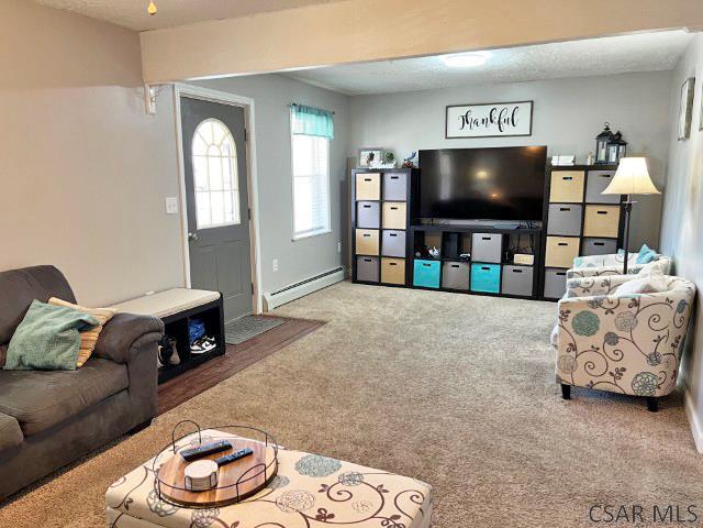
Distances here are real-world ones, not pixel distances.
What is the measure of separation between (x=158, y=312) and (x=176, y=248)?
88cm

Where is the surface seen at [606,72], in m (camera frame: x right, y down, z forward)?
(2.68, -2.01, 5.38)

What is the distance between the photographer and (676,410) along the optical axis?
3.02m

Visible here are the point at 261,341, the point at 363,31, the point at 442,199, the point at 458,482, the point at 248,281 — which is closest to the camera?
the point at 458,482

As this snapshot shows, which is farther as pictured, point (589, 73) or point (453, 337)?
point (589, 73)

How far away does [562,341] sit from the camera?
10.1 ft

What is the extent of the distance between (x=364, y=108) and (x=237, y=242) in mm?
2910

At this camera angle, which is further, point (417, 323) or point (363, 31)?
point (417, 323)

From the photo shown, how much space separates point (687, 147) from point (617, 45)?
108cm

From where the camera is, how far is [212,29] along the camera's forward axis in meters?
3.44

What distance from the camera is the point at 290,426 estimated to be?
9.42ft

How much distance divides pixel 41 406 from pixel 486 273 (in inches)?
185

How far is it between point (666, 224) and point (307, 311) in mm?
3532

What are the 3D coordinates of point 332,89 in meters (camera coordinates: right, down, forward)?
(-0.24, -2.15, 6.34)

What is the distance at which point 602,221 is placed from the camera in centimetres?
537

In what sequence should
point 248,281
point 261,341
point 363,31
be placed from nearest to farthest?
1. point 363,31
2. point 261,341
3. point 248,281

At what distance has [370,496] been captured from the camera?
1638 mm

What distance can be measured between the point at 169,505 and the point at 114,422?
1.23m

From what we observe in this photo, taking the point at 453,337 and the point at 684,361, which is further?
the point at 453,337

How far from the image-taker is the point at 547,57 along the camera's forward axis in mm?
4656

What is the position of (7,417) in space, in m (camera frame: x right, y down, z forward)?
(-1.43, 0.63, 2.12)

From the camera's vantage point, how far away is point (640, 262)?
417 cm

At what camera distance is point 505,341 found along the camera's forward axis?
14.1ft
